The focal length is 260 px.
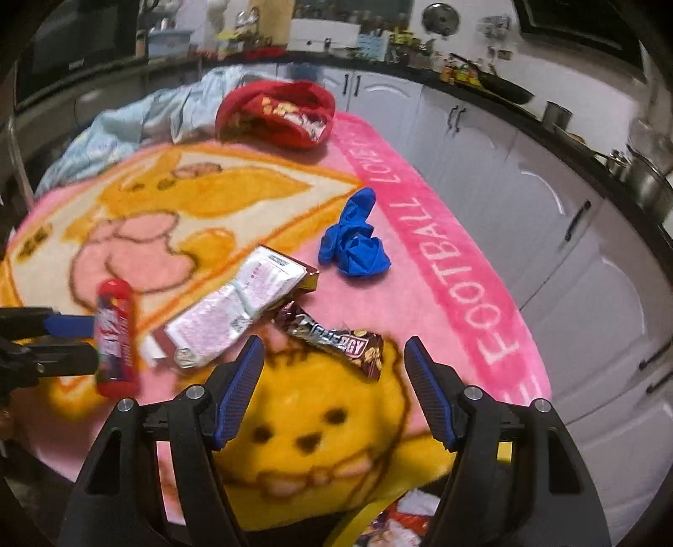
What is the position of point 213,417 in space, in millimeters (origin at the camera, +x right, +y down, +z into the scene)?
(-38, 44, 66)

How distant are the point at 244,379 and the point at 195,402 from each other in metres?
0.025

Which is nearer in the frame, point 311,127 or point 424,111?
point 311,127

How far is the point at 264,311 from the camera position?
0.173 meters

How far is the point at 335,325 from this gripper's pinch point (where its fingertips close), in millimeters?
60

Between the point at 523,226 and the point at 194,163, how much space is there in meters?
0.853

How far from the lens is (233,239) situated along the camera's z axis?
0.235 meters

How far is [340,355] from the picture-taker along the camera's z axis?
16.6 cm

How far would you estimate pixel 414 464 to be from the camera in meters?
0.125

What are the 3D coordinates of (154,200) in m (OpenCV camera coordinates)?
(-0.231, -0.097, 0.263)

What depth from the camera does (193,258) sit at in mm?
212

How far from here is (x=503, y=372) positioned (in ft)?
0.574

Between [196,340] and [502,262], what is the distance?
0.888 meters

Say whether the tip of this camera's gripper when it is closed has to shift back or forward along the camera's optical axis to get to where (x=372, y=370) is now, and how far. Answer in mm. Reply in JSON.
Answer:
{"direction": "forward", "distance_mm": 32}

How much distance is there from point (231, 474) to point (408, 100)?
5.365 ft

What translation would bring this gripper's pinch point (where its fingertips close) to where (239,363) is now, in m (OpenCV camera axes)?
(-0.039, -0.002, -0.036)

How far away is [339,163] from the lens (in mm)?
379

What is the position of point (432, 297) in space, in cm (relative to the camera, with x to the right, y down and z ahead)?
(8.8, 1.9, 22.0)

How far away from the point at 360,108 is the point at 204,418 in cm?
153.8

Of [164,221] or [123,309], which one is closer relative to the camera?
[123,309]

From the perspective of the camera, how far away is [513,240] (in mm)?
679

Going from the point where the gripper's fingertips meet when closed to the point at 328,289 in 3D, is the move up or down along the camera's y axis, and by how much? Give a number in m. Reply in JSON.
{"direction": "up", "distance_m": 0.026}

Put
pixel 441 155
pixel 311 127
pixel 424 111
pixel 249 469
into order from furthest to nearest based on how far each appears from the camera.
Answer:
pixel 424 111
pixel 441 155
pixel 311 127
pixel 249 469

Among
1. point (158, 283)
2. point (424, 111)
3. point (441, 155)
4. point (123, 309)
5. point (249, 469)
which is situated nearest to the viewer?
point (249, 469)

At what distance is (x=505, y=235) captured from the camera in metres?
0.713

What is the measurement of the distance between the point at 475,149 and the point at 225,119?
0.913 meters

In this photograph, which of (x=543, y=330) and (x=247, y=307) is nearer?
(x=247, y=307)
